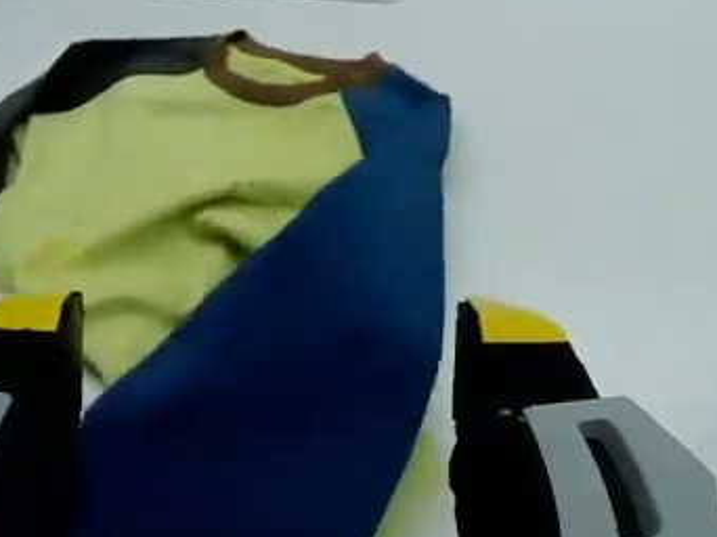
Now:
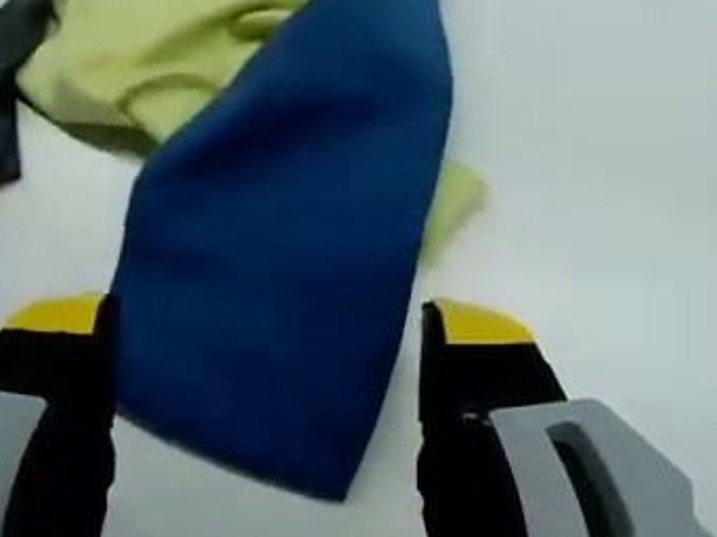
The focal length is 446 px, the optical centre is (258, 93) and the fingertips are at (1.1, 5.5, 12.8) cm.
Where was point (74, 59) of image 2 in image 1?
[21, 242]
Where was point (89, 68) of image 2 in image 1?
[34, 260]
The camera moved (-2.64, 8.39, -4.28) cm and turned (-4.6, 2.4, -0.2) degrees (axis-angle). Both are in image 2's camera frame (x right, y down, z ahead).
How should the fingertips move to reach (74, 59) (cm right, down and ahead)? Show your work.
Same point in image 1: (21, 242)
Lens distortion: too large to triangulate
Depth by eye ≈ 24.8 cm
Right of the camera ≈ -10.9 cm
Down from the camera ≈ -2.0 cm
From the fingertips = (right, down, depth) − fingertips = (-10.9, -2.0, 24.8) − (1.1, 5.5, 12.8) = (-12.0, -7.5, 12.0) cm
Between the fingers? no
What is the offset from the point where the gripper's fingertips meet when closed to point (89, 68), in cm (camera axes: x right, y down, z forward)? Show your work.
Same point in image 1: (34, 260)
Lens distortion: too large to triangulate
Depth by eye ≈ 23.6 cm
Right of the camera ≈ -9.5 cm
Down from the camera ≈ -1.4 cm
From the fingertips = (right, down, depth) − fingertips = (-9.5, -1.4, 23.6) − (1.1, 5.5, 12.8) = (-10.6, -6.9, 10.8) cm
Between the fingers? no
